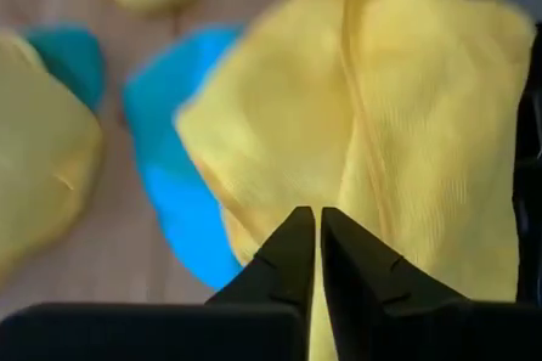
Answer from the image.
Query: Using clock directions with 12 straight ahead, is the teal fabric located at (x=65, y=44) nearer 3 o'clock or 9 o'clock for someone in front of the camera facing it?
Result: 3 o'clock
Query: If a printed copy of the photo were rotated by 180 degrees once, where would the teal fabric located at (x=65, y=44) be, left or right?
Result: right
